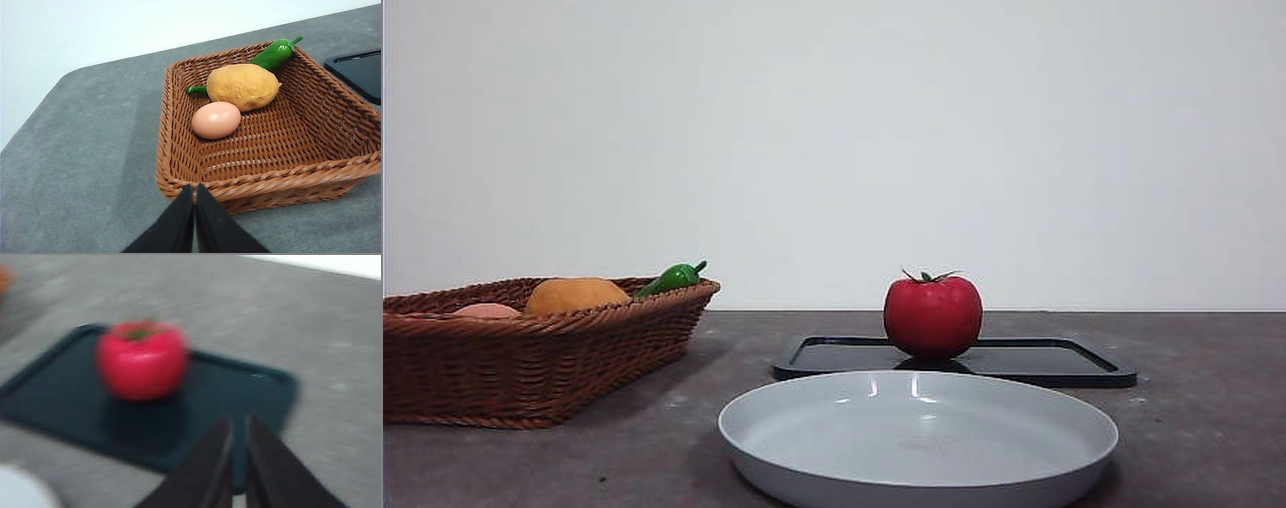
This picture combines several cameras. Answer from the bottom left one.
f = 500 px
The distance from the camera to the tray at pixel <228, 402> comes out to 482 millimetres.
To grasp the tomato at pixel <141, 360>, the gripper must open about 84 millimetres.
